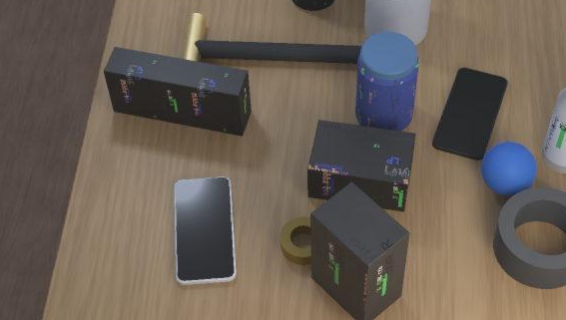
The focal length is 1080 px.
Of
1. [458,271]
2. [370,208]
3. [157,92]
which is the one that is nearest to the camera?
[370,208]

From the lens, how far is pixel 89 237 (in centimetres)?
133.0

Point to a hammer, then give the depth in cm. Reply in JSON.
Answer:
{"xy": [260, 49], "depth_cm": 146.9}

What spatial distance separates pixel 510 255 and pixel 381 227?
18.9 centimetres

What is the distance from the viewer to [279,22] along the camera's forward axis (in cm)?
152.8

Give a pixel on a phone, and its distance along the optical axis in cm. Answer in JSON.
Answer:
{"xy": [470, 114], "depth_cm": 141.4}

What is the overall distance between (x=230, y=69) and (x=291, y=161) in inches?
5.65

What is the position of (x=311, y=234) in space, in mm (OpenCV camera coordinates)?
(32, 84, 1205)

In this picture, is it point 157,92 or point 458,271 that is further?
point 157,92

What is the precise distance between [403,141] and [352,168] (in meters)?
0.076

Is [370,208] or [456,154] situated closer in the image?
[370,208]

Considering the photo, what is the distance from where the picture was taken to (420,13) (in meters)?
1.447

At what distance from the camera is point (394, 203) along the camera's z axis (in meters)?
1.328

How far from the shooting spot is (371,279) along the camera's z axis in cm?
116.4

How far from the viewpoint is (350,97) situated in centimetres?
144.7

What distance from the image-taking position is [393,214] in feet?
4.389

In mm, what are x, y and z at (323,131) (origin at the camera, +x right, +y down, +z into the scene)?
(51, -36, 1337)

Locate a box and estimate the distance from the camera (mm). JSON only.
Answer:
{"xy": [357, 253], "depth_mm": 1140}

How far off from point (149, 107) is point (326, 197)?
0.876ft

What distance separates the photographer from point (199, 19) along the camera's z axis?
4.928 feet
